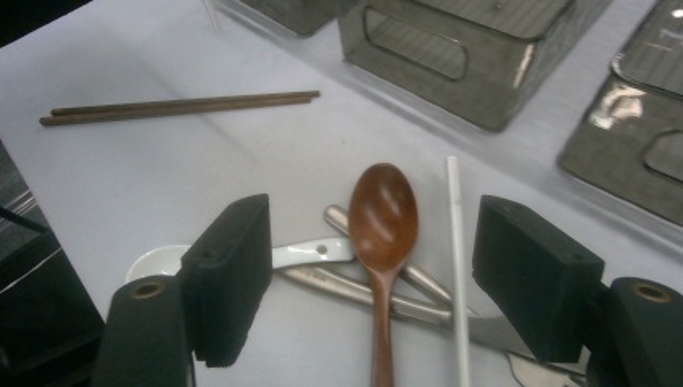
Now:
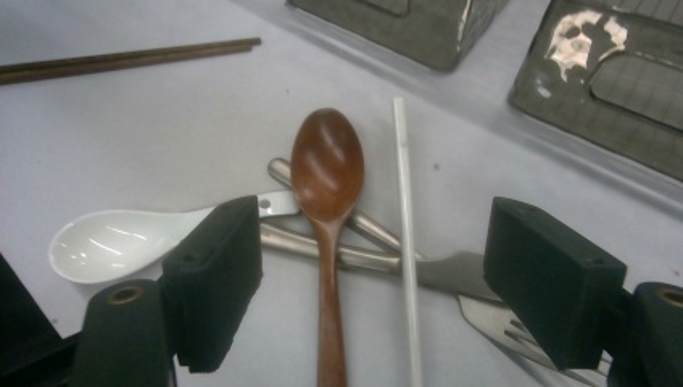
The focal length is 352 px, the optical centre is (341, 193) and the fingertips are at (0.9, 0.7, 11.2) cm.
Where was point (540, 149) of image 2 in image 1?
[590, 212]
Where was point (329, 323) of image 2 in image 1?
[381, 371]
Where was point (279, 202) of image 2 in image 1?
[335, 248]
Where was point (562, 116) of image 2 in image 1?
[614, 182]
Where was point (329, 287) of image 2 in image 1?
[382, 336]
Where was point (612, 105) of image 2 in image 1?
[666, 176]
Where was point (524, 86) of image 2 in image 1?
[574, 150]
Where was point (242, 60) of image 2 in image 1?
[302, 111]
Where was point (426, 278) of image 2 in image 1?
[477, 334]
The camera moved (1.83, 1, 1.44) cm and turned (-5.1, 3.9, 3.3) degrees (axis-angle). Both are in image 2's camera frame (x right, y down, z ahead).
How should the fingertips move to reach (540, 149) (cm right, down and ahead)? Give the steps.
Match in image 1: (590, 212)
Lens distortion: small, but the point shifts too little to triangulate reliably
Depth by eye ~ 20.4 cm
Right of the camera ~ 11.7 cm
Down from the camera ~ -2.6 cm
From the fingertips = (right, down, depth) - fingertips = (11.7, -2.6, 20.4) - (0.9, 0.7, 11.2) = (10.8, -3.3, 9.2) cm
Would closing now pinch that exact spot? no
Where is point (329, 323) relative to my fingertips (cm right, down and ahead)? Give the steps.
Match in image 1: (381, 371)
Lens distortion: small
With the camera's turn undone = (381, 371) rotated by (5.1, -3.9, -3.3) degrees = (365, 331)
Parallax in x = 365 - 329 = 36 px
Pixels from centre = 365 - 341 = 24 px
Depth = (focal length * move right - pixels from centre * move ahead) / parallax = (352 * 1.83 - 24 * 1.44) / 36 = (644.16 - 34.56) / 36 = 609.6 / 36 = 16.9 cm
Right of the camera = (x - centre x) * depth / focal length = (329 - 341) * 16.9 / 352 = -0.6 cm
Down from the camera = (y - centre y) * depth / focal length = (323 - 193) * 16.9 / 352 = 6.2 cm
From the fingertips = (right, down, depth) - fingertips = (-0.6, 6.2, 16.9) - (0.9, 0.7, 11.2) = (-1.5, 5.5, 5.7) cm
Would closing now pinch that exact spot? no
